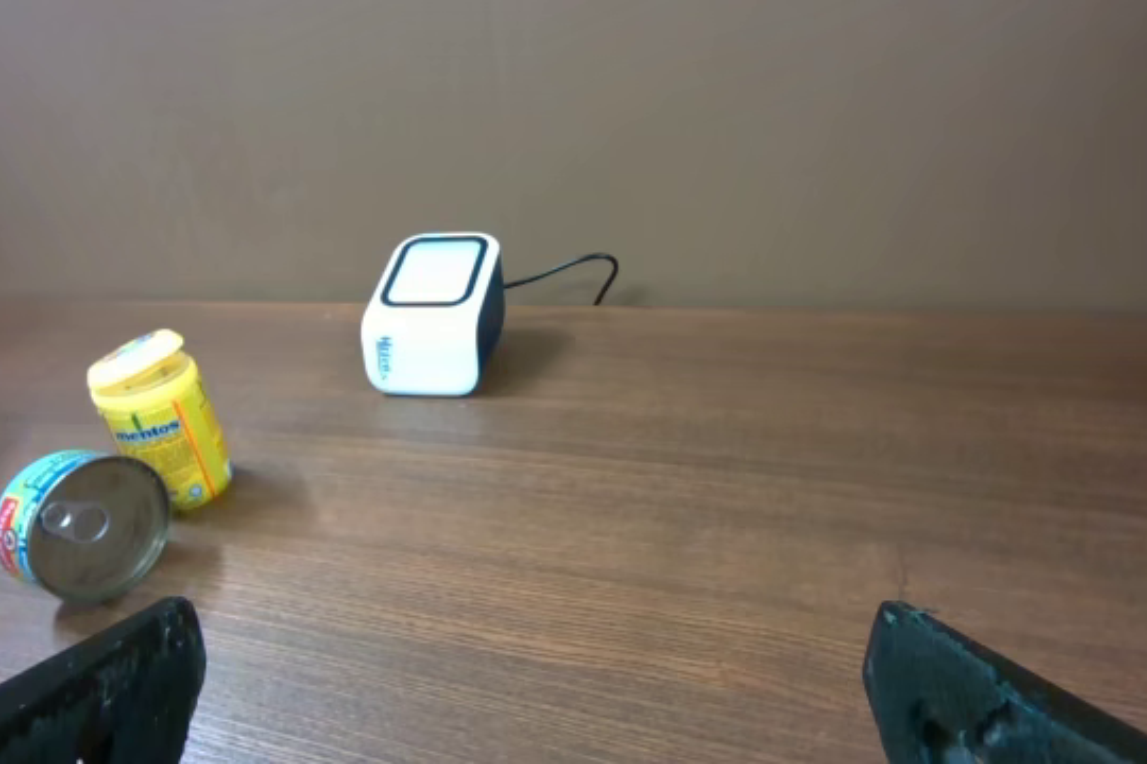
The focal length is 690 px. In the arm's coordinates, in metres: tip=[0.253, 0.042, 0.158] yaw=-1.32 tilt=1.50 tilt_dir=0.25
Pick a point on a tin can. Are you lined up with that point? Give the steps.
Tin can: pixel (81, 510)
Spot straight below the gripper: below the picture
Offset right in the picture ≈ -0.236 m
Offset up in the picture ≈ 0.197 m
Picture right, in the arm's axes = (cos(yaw), sin(yaw)) = (cos(-1.32), sin(-1.32)) = (0.248, -0.969)
Picture up, in the arm's axes = (-sin(yaw), cos(yaw)) = (0.969, 0.248)
Move = offset right × picture right + offset up × picture up = -0.236 × (0.248, -0.969) + 0.197 × (0.969, 0.248) = (0.132, 0.278) m
Target = tip + move = (0.253, 0.042) + (0.132, 0.278) = (0.385, 0.320) m
Length of the move = √(0.132² + 0.278²) = 0.308 m
Lined up (within 0.02 m)? 0.308 ≥ 0.02, so no
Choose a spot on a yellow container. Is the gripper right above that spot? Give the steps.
Yellow container: pixel (147, 391)
Spot straight below the gripper: below the picture
Offset right in the picture ≈ -0.226 m
Offset up in the picture ≈ 0.263 m
Picture right, in the arm's axes = (cos(yaw), sin(yaw)) = (cos(-1.32), sin(-1.32)) = (0.248, -0.969)
Picture up, in the arm's axes = (-sin(yaw), cos(yaw)) = (0.969, 0.248)
Move = offset right × picture right + offset up × picture up = -0.226 × (0.248, -0.969) + 0.263 × (0.969, 0.248) = (0.199, 0.284) m
Target = tip + move = (0.253, 0.042) + (0.199, 0.284) = (0.452, 0.326) m
Length of the move = √(0.199² + 0.284²) = 0.347 m
Lined up (within 0.02 m)? 0.347 ≥ 0.02, so no
